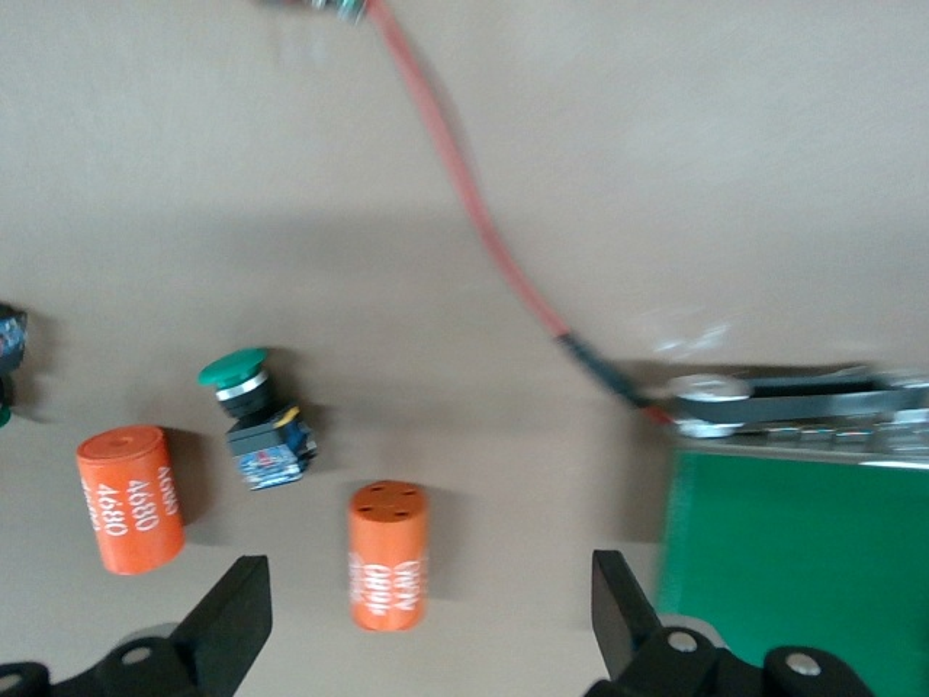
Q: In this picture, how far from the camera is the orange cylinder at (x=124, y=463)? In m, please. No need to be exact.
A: 0.32 m from the camera.
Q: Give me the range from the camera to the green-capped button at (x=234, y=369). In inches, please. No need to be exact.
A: Close to 12 in.
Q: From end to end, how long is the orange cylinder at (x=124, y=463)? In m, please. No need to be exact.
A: I'd guess 0.09 m.
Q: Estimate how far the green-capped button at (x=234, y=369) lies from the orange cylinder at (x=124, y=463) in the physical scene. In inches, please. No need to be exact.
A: 4 in
